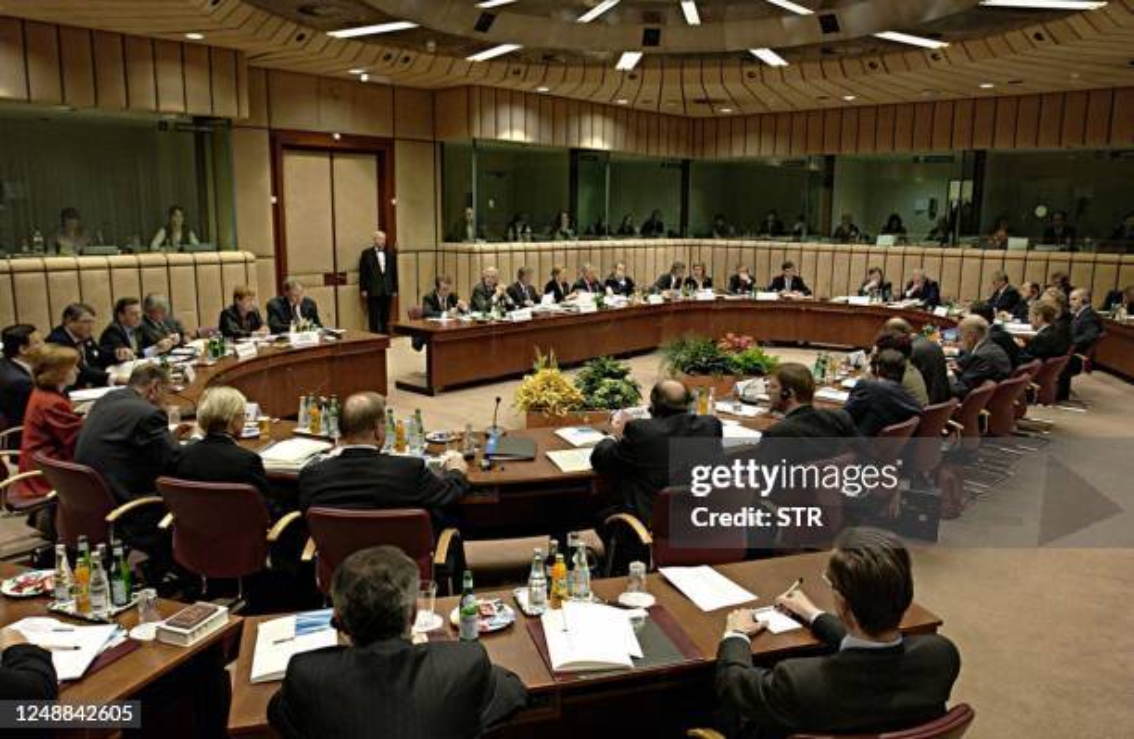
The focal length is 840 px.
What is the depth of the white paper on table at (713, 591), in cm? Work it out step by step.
Edges: (658, 569), (757, 598)
Real span ≈ 36.0 cm
Apparent span = sqrt((757 - 658)^2 + (598 - 569)^2) = 103 px
Distance from the camera = focal length * real span / apparent span = 840 * 36.0 / 103 = 293.6 cm
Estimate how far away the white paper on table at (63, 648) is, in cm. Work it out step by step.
Edges: (10, 625), (117, 625)
Real span ≈ 31.6 cm
Apparent span = 117 - 10 = 107 px
Distance from the camera = focal length * real span / apparent span = 840 * 31.6 / 107 = 248.1 cm
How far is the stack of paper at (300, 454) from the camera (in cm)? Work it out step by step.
Edges: (263, 466), (332, 443)
Real span ≈ 38.1 cm
Apparent span = sqrt((332 - 263)^2 + (466 - 443)^2) = 73 px
Distance from the camera = focal length * real span / apparent span = 840 * 38.1 / 73 = 438.4 cm
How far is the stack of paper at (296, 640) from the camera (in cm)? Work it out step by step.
Edges: (253, 654), (337, 635)
Real span ≈ 26.0 cm
Apparent span = sqrt((337 - 253)^2 + (654 - 635)^2) = 86 px
Distance from the camera = focal length * real span / apparent span = 840 * 26.0 / 86 = 254.0 cm
